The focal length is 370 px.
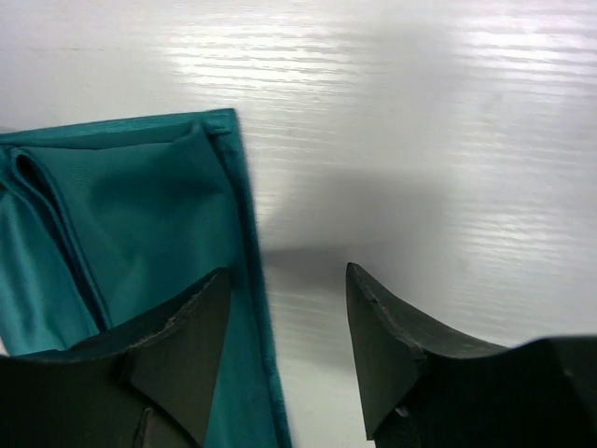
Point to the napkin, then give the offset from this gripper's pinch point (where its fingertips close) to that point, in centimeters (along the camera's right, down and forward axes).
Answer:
(140, 215), offset (-6.7, -2.4, 1.7)

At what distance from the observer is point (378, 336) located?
3.60 inches

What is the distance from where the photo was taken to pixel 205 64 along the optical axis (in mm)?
138

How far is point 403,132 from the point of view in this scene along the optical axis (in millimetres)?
128

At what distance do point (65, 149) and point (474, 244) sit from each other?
0.176 m

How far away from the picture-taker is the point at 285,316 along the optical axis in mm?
168

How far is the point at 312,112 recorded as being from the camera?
0.439 ft

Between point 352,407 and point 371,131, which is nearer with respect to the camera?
point 371,131

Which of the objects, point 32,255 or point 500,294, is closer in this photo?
point 500,294

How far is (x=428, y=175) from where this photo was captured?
0.131 metres

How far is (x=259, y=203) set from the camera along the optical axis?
15.2cm

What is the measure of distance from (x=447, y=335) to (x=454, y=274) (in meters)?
0.068

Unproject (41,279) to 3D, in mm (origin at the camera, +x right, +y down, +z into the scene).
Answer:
(-133, 27, 187)

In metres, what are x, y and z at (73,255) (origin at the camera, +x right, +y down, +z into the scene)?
(-0.110, 0.014, 0.177)

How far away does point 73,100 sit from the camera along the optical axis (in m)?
0.158

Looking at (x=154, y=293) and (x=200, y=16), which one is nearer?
(x=200, y=16)

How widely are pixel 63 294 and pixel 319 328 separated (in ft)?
0.436

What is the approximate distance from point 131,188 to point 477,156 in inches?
5.47
